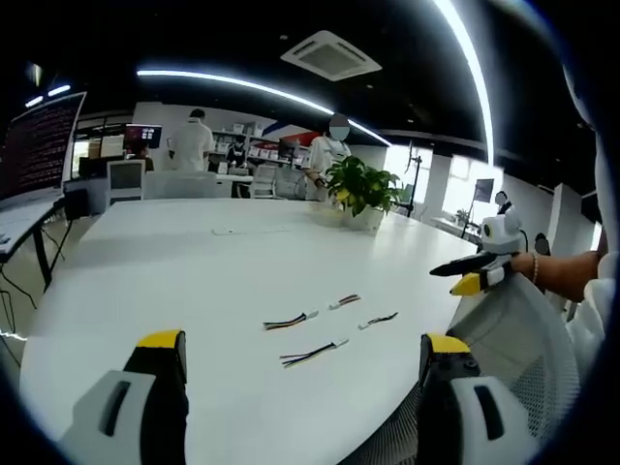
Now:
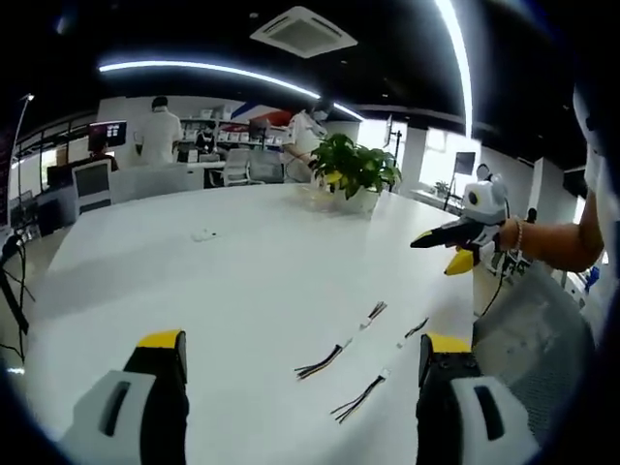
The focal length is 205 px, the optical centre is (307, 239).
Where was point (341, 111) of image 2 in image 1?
[368, 135]
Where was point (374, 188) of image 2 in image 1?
[380, 208]
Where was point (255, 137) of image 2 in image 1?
[284, 155]
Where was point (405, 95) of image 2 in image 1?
[430, 121]
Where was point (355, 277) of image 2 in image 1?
[341, 275]
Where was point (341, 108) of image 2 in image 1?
[368, 133]
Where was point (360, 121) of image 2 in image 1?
[387, 146]
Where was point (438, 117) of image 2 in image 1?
[461, 144]
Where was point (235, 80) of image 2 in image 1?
[267, 99]
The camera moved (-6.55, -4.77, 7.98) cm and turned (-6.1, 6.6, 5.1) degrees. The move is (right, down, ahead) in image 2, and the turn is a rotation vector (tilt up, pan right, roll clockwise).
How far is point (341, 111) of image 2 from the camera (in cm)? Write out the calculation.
Match in image 1: (368, 135)
Lens distortion: too large to triangulate
Depth by eye ≈ 499.1 cm
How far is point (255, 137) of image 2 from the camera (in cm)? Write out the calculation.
Match in image 1: (284, 155)
Lens distortion: too large to triangulate
Depth by eye ≈ 368.8 cm
